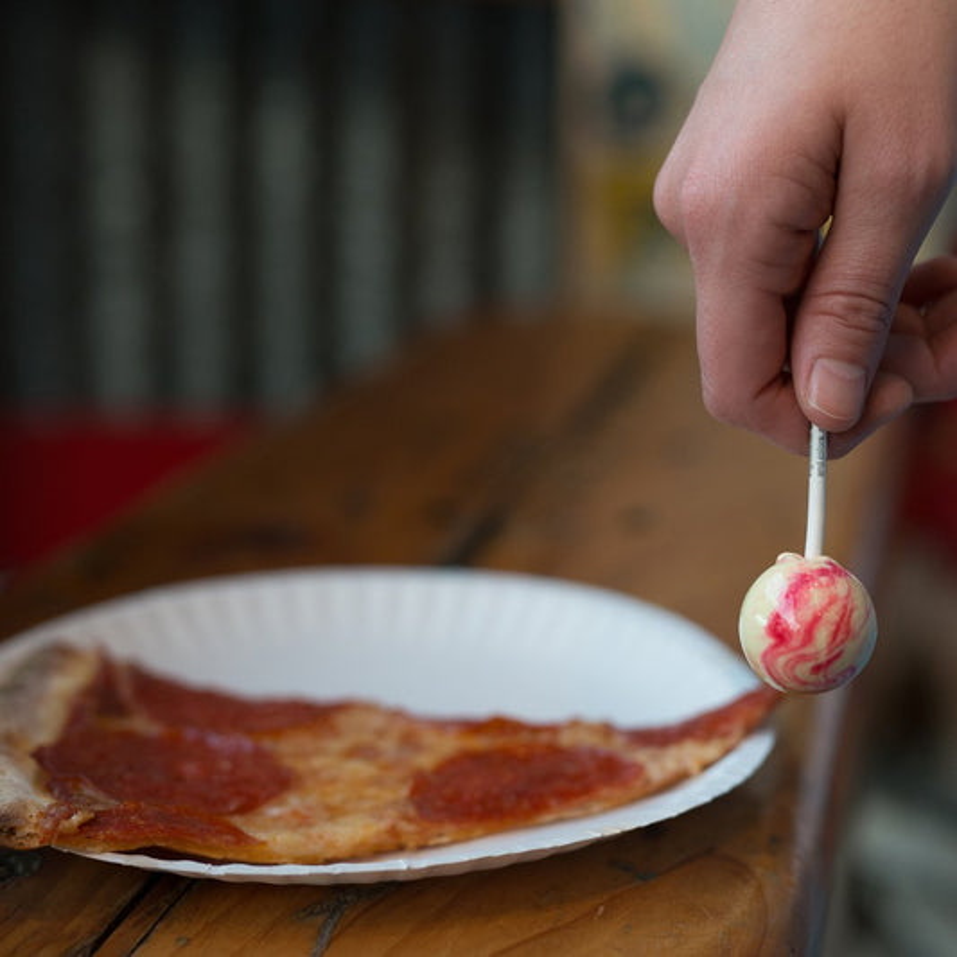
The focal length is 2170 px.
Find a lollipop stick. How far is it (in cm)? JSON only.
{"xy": [817, 492], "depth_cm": 44.3}
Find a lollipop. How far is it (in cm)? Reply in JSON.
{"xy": [808, 609], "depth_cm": 43.4}
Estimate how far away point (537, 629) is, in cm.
55.4
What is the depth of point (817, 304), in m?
0.433
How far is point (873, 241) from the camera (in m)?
0.421
